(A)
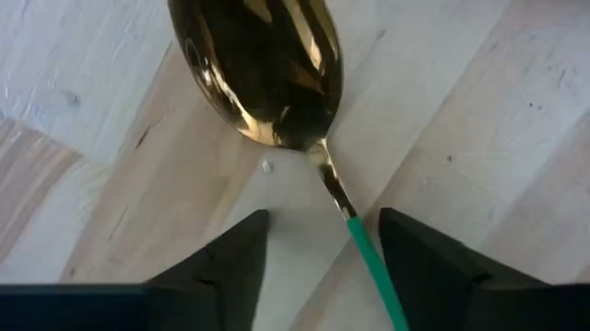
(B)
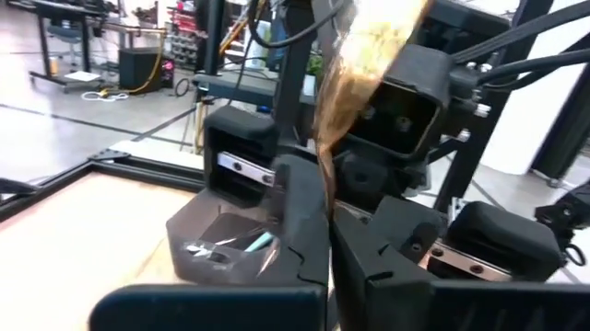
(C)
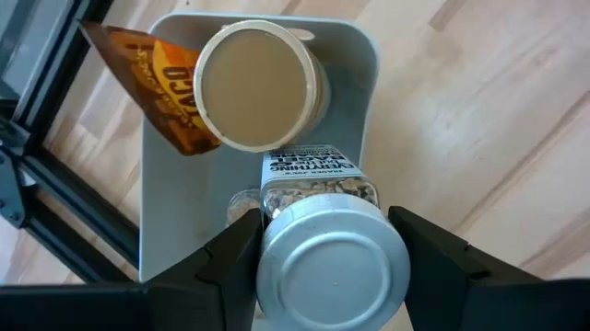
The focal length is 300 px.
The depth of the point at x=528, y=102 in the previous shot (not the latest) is 353 centimetres.
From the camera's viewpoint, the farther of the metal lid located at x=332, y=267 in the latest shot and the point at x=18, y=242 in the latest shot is the point at x=18, y=242 in the latest shot.
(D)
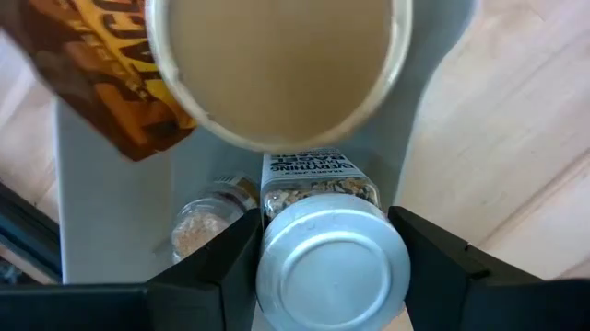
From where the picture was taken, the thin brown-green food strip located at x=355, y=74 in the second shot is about 9 centimetres away.
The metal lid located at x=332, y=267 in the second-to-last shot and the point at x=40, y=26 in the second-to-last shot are 35 centimetres apart.
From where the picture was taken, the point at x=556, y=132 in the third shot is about 21 centimetres away.
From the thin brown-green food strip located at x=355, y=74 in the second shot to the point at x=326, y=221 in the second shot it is 5 centimetres.
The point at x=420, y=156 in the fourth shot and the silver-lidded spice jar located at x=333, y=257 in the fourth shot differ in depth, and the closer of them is the silver-lidded spice jar located at x=333, y=257 in the fourth shot.
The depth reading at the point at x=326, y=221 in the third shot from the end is 9 centimetres.
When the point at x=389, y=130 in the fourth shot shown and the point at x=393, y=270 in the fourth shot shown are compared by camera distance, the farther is the point at x=389, y=130 in the fourth shot shown.
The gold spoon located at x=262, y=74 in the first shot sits 8 centimetres from the camera.
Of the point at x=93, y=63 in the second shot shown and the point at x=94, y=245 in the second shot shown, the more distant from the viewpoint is the point at x=93, y=63 in the second shot shown.
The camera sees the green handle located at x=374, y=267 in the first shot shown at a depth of 11 centimetres.
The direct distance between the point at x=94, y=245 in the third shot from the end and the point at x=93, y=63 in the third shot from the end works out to 469 centimetres.
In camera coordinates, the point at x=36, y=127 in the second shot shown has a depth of 269 centimetres.
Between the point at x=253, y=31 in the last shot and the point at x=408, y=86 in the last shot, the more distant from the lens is the point at x=408, y=86 in the last shot.
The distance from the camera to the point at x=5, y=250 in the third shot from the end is 40 centimetres.
